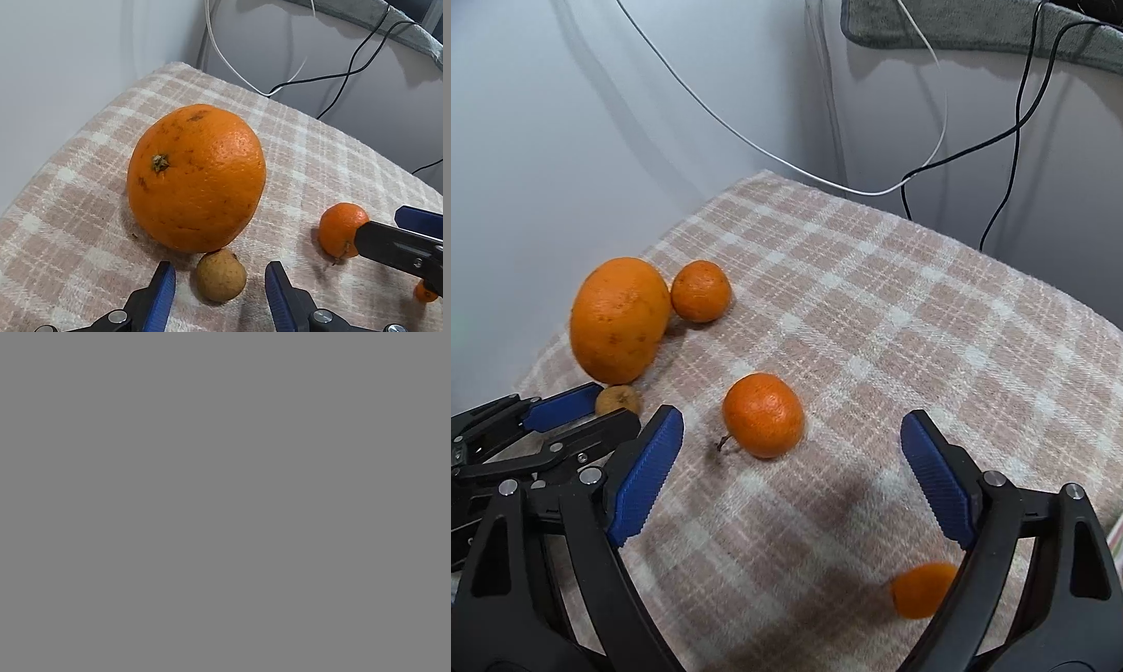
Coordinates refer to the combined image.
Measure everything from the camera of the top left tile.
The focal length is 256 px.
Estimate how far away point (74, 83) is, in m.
0.140
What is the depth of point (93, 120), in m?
0.178
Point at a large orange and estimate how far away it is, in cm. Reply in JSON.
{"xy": [196, 179], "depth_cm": 9.8}
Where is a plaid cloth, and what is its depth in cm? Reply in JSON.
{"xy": [329, 159], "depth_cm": 23.2}
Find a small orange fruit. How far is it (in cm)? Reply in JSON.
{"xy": [424, 293], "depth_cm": 14.8}
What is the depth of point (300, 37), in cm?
33.7
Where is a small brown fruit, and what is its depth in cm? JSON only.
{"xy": [221, 275], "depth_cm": 11.1}
